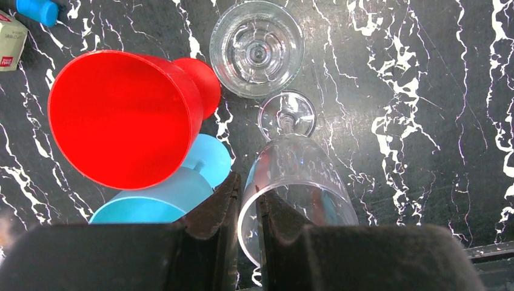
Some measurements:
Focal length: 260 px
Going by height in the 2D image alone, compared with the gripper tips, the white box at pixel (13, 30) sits higher.
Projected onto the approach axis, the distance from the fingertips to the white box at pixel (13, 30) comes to 18.8 centimetres.
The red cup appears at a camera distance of 21.2 centimetres.
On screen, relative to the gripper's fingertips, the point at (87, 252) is lower.
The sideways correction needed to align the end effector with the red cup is 9.5 centimetres to the left.
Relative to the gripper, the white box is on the left.
